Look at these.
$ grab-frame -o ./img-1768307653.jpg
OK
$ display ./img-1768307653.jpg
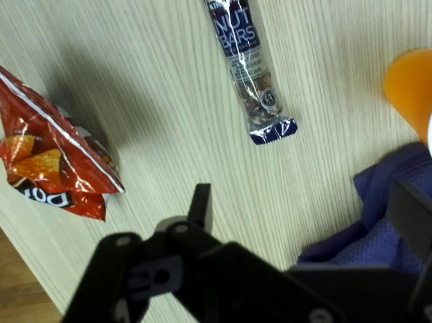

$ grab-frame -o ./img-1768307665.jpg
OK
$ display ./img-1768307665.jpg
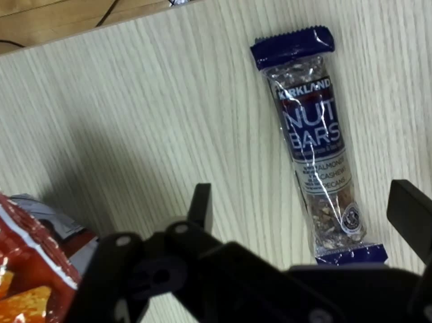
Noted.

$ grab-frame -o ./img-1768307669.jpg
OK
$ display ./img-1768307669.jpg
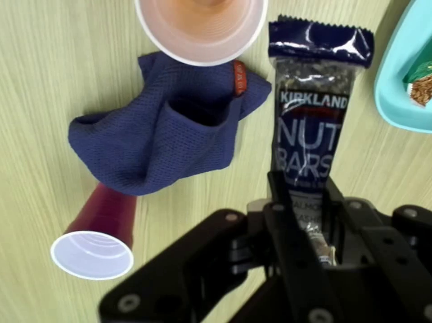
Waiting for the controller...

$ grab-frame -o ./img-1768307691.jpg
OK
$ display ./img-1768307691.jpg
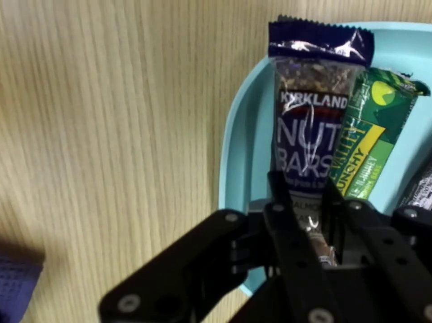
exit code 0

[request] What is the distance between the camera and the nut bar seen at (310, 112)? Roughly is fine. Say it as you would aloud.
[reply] five inches
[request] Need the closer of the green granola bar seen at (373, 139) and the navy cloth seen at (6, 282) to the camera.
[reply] the green granola bar
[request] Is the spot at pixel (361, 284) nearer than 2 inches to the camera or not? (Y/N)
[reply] N
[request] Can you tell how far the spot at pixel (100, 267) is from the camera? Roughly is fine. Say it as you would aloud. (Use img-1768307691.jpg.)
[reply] nine inches
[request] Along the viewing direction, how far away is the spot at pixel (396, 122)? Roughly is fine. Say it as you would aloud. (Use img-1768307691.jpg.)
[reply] seven inches
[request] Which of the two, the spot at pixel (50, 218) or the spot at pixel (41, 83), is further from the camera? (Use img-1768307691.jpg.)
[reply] the spot at pixel (50, 218)
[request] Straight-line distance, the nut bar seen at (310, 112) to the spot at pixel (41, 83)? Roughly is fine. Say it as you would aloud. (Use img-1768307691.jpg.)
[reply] six inches
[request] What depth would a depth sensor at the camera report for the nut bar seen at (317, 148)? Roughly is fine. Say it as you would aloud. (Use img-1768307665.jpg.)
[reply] eight inches
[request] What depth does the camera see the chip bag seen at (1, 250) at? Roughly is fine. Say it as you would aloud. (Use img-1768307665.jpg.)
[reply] seven inches
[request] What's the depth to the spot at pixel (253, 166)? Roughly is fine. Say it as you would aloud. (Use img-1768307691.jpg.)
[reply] eight inches
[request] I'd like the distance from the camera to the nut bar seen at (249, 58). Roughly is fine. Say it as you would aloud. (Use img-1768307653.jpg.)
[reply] eleven inches
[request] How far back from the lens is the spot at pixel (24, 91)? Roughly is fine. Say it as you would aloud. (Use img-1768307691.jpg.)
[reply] eight inches
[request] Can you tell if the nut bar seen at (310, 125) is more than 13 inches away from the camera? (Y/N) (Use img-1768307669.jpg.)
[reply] N
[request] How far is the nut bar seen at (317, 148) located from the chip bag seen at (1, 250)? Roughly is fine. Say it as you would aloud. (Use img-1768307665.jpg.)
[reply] seven inches
